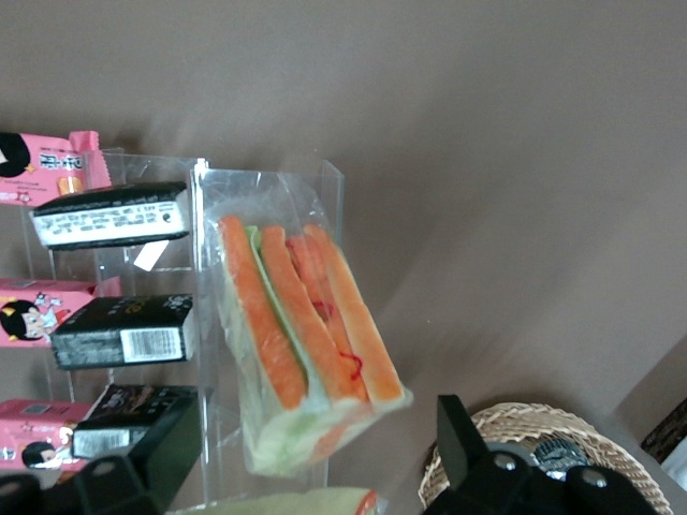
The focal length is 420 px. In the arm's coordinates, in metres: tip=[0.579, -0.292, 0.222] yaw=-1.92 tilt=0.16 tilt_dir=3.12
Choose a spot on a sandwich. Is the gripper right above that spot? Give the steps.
Sandwich: at (307, 343)
Going straight down, the gripper lands at: (322, 400)
Offset right in the image ~ -0.006 m
Offset up in the image ~ 0.018 m
Image right, in the arm's axes = (cos(yaw), sin(yaw)) = (cos(-1.92), sin(-1.92)) = (-0.342, -0.940)
Image up, in the arm's axes = (-sin(yaw), cos(yaw)) = (0.940, -0.342)
Move = offset right * image right + offset up * image up = -0.006 * (-0.342, -0.940) + 0.018 * (0.940, -0.342) = (0.019, -0.001) m
Goal = tip + move = (0.579, -0.292) + (0.019, -0.001) = (0.598, -0.293) m
Distance to move = sqrt(0.019**2 + (-0.001)**2) = 0.019 m
Lined up (within 0.02 m)? 0.019 < 0.02, so yes
